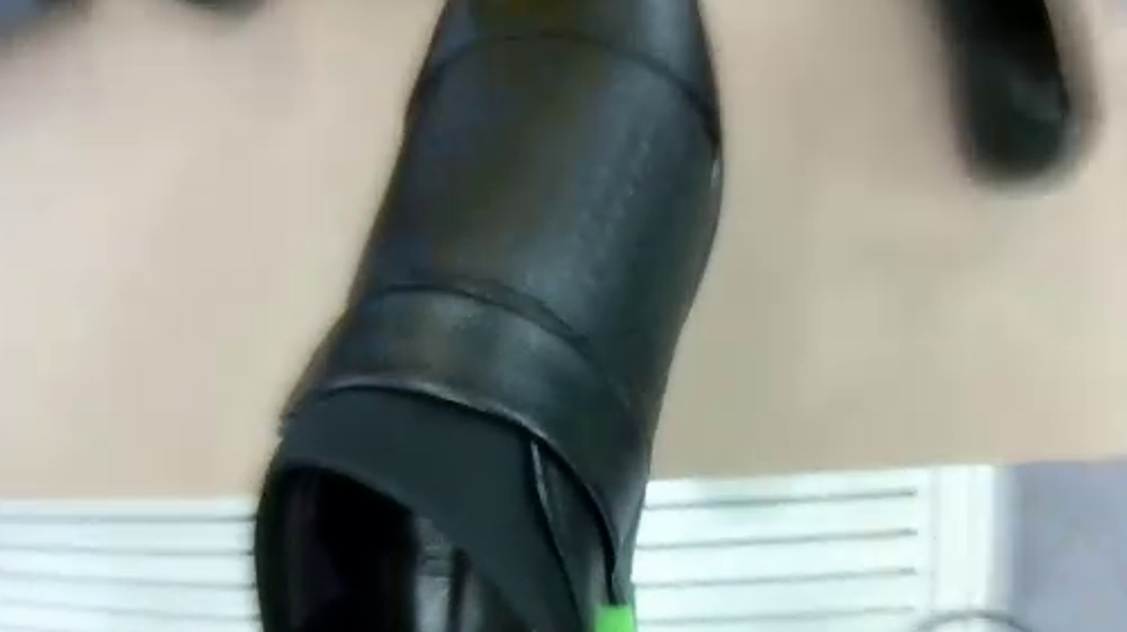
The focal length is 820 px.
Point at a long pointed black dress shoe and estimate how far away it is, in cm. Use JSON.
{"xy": [453, 491], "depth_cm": 12.9}
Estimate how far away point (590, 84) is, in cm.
16.6
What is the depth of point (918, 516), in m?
0.564
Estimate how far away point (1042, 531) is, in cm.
127.9
